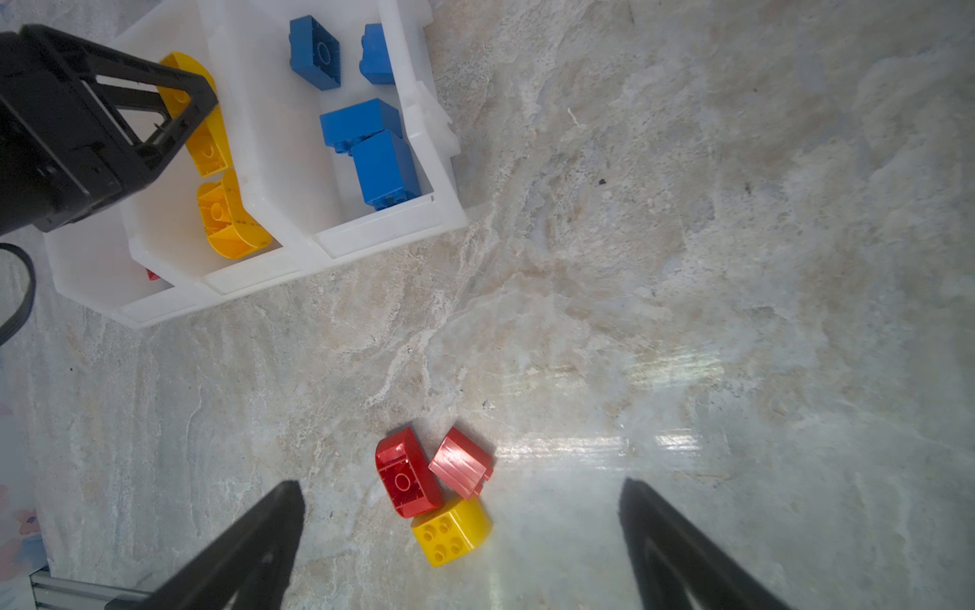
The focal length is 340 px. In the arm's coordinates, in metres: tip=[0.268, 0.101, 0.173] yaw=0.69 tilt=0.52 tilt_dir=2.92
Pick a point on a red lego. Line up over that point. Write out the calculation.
Red lego: pixel (411, 486)
Where the gripper would land: (534, 366)
Error right in the image ~ -0.091 m
Error up in the image ~ -0.090 m
Image right, in the arm's axes = (cos(yaw), sin(yaw)) = (cos(0.69), sin(0.69)) = (0.771, 0.637)
Image up, in the arm's axes = (-sin(yaw), cos(yaw)) = (-0.637, 0.771)
Move = error right * image right + error up * image up = -0.091 * (0.771, 0.637) + (-0.090) * (-0.637, 0.771) = (-0.013, -0.127) m
Target = tip + move = (0.268, 0.101) + (-0.013, -0.127) = (0.255, -0.026) m
Distance to move = sqrt((-0.013)**2 + (-0.127)**2) = 0.128 m
Lined up before moving (within 0.02 m)? 0.128 >= 0.02, so no
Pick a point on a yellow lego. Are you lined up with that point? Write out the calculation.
Yellow lego: pixel (452, 530)
Where the gripper would land: (534, 366)
Error right in the image ~ -0.058 m
Error up in the image ~ -0.118 m
Image right, in the arm's axes = (cos(yaw), sin(yaw)) = (cos(0.69), sin(0.69)) = (0.771, 0.637)
Image up, in the arm's axes = (-sin(yaw), cos(yaw)) = (-0.637, 0.771)
Move = error right * image right + error up * image up = -0.058 * (0.771, 0.637) + (-0.118) * (-0.637, 0.771) = (0.030, -0.128) m
Target = tip + move = (0.268, 0.101) + (0.030, -0.128) = (0.298, -0.027) m
Distance to move = sqrt(0.030**2 + (-0.128)**2) = 0.131 m
Lined up (within 0.02 m)? 0.131 >= 0.02, so no
